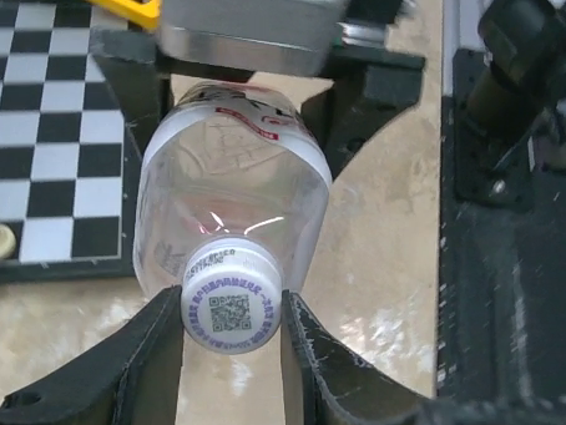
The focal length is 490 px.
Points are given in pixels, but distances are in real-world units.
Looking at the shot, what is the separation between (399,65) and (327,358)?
0.384 feet

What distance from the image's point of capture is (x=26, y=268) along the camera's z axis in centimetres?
33.7

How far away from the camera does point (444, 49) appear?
553mm

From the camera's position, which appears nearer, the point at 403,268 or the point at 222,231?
the point at 222,231

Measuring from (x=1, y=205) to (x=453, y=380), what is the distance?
0.36m

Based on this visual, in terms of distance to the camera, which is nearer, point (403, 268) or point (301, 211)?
point (301, 211)

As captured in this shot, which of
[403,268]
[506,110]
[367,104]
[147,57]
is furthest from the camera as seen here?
[506,110]

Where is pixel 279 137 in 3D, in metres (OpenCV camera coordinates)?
(-0.001, -0.028, 0.181)

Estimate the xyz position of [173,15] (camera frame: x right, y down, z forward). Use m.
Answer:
(-0.025, -0.044, 0.109)

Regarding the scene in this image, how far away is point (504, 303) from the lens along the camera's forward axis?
0.39 metres

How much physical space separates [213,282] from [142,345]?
0.04 metres

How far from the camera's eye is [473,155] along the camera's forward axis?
1.517 feet

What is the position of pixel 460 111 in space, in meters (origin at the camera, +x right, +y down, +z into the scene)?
(0.174, -0.099, 0.488)

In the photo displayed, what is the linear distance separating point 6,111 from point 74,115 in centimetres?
5.6

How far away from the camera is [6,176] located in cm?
37.1

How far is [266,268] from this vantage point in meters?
0.14

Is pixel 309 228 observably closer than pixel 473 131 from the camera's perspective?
Yes

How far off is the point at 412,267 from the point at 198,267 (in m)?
0.30

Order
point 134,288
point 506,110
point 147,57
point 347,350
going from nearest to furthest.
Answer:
point 347,350
point 147,57
point 134,288
point 506,110

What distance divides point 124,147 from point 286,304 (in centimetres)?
31.4

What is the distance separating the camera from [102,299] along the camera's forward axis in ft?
1.16

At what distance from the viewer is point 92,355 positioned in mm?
91

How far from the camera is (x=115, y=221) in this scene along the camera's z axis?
0.37m
